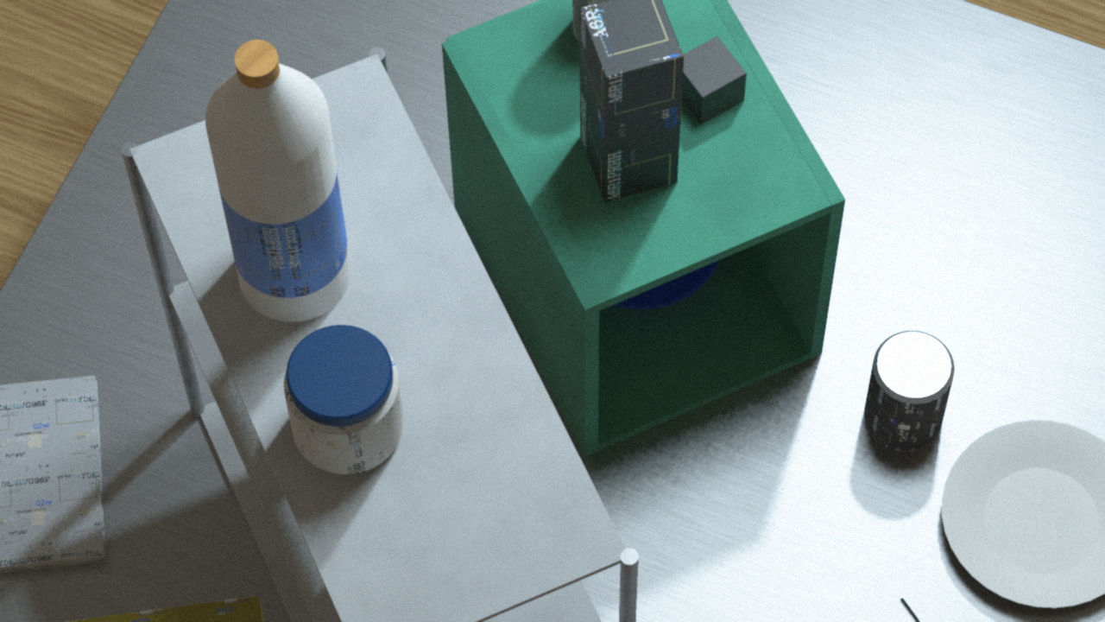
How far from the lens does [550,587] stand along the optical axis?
7.348 ft

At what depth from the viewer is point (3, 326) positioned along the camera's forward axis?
9.478ft

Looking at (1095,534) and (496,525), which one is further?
(1095,534)

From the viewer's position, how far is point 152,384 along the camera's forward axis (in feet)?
9.38

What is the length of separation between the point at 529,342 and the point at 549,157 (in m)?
0.28

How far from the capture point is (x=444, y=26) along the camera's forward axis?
304.0 cm

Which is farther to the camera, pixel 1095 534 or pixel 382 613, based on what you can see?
pixel 1095 534

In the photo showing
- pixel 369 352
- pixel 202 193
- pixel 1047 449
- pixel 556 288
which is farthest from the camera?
pixel 1047 449

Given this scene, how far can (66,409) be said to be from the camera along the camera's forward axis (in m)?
2.83

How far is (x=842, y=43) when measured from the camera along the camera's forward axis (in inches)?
119.14

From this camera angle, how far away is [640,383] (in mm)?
2840

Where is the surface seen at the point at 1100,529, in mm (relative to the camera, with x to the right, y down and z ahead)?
(502, 200, 2775)

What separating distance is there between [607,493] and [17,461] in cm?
54.7

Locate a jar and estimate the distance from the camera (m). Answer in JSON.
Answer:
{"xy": [344, 399], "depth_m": 2.207}

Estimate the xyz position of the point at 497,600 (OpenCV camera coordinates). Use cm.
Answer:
(-4.0, 21.4, 223.5)

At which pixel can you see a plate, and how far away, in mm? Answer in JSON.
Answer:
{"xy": [1031, 512], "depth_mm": 2784}

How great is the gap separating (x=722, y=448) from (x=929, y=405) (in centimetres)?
20.7

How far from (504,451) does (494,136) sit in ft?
1.41

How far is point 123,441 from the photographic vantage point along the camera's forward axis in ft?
9.29
